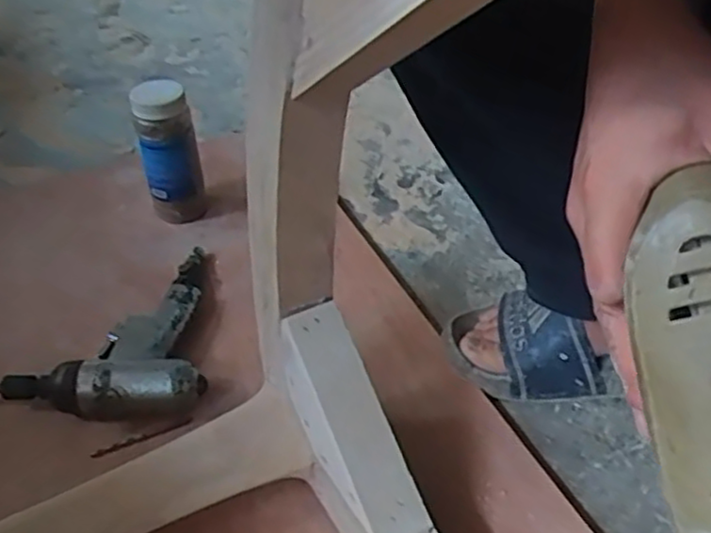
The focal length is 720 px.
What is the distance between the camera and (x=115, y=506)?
453 millimetres

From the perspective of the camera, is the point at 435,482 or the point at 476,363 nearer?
the point at 435,482

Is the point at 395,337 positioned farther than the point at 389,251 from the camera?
No

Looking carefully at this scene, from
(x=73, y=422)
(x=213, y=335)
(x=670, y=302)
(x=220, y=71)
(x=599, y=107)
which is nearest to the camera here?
(x=670, y=302)

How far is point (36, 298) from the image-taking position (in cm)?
78.7

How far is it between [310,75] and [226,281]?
1.298 feet

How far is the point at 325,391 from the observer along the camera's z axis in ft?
1.470

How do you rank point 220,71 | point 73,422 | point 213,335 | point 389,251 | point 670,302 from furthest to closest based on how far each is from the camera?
point 220,71 → point 389,251 → point 213,335 → point 73,422 → point 670,302

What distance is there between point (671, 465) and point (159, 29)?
1.114 metres

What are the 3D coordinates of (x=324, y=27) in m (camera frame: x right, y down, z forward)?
(-0.013, -0.100, 0.301)

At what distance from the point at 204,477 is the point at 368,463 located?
0.113m

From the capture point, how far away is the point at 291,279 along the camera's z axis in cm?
44.4

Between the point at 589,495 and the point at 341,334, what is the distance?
9.22 inches

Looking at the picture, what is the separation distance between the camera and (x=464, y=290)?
0.702m

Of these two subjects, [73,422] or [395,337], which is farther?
[395,337]

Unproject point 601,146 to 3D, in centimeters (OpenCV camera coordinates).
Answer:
(9.6, -4.7, 27.9)

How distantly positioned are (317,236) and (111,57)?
28.45 inches

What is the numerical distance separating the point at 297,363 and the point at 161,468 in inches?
4.35

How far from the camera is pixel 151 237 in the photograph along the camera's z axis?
782 mm

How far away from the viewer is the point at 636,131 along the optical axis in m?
0.272

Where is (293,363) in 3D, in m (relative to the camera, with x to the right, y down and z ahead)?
(-0.040, 0.062, 0.461)

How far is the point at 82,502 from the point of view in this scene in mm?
449

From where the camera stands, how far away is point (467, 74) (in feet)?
1.425
